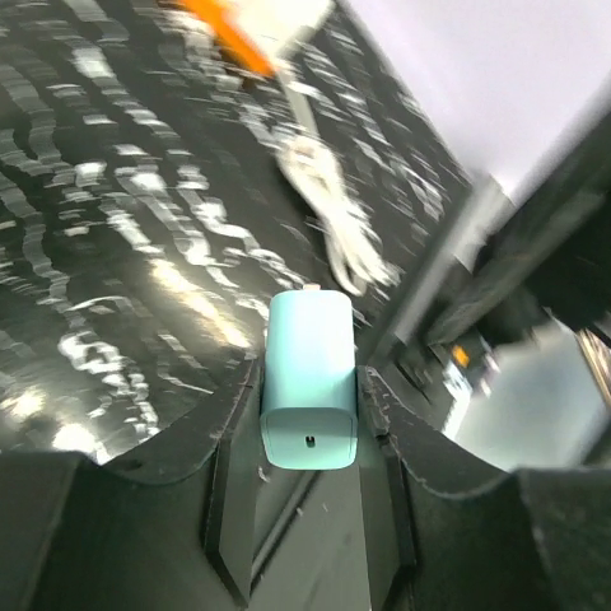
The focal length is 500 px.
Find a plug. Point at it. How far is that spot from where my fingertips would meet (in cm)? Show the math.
Where the fingertips would meet: pixel (311, 374), depth ≈ 14.9 cm
Plug: pixel (311, 379), depth ≈ 13.1 cm
Ahead = object depth - fingertip depth = 13.1 - 14.9 = -1.8 cm
Right of the fingertips ≈ 0.0 cm
Down from the fingertips ≈ -0.1 cm
Total distance = √(ahead² + right² + down²) = √((-1.8)² + 0.0² + (-0.1)²) = 1.8 cm
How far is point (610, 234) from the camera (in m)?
0.189
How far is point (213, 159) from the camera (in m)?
0.476
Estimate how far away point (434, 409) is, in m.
0.581
